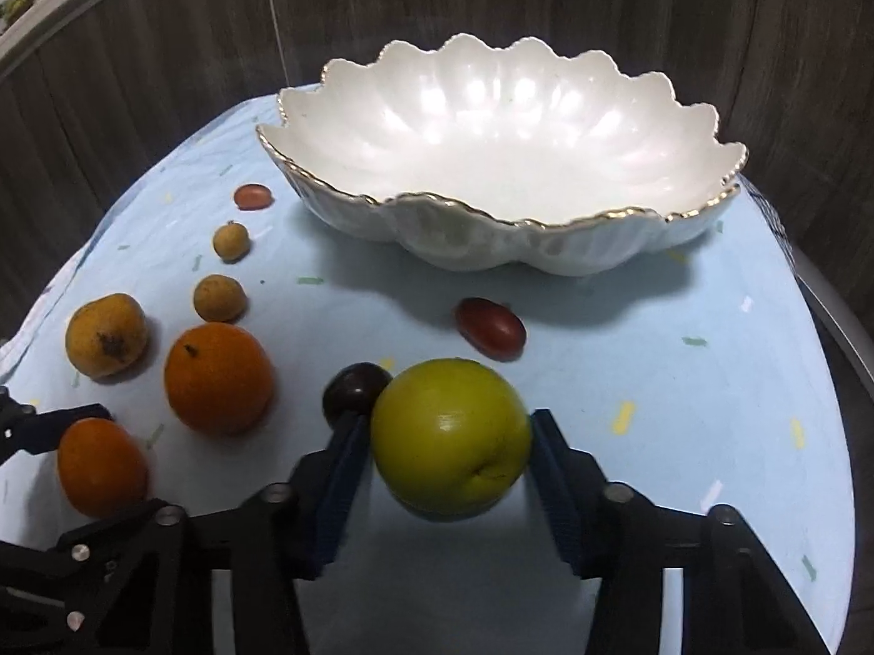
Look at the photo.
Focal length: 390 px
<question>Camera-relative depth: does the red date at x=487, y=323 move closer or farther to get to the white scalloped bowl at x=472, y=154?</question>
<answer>farther</answer>
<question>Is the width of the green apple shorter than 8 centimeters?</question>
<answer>Yep.</answer>
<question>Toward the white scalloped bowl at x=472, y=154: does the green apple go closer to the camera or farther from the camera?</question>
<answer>farther</answer>
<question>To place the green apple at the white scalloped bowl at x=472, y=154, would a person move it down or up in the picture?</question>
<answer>up</answer>
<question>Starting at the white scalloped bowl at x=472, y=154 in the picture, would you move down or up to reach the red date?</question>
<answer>down</answer>
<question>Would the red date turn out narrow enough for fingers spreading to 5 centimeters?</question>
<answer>Yep.</answer>
